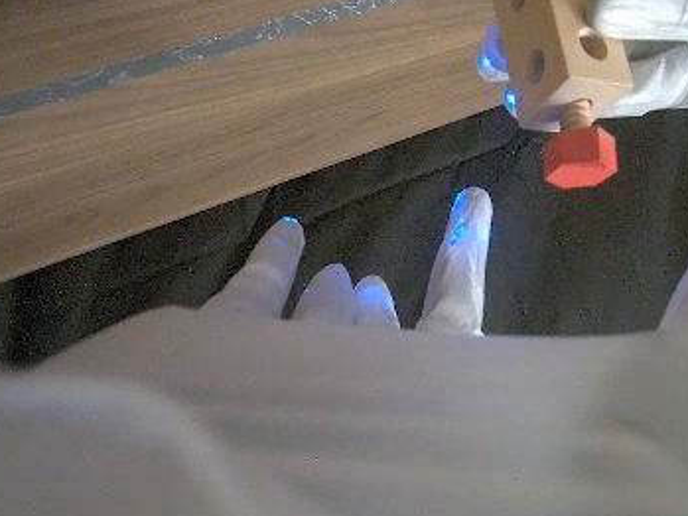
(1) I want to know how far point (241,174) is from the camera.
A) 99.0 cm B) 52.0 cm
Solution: B)
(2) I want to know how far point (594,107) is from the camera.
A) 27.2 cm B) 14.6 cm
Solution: B)
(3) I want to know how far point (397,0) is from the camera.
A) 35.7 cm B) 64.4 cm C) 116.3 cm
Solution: A)
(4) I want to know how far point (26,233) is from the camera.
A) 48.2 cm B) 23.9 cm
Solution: A)
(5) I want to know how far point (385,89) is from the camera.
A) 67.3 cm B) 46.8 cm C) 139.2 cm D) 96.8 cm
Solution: B)
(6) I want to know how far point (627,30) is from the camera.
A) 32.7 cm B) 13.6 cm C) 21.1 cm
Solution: B)
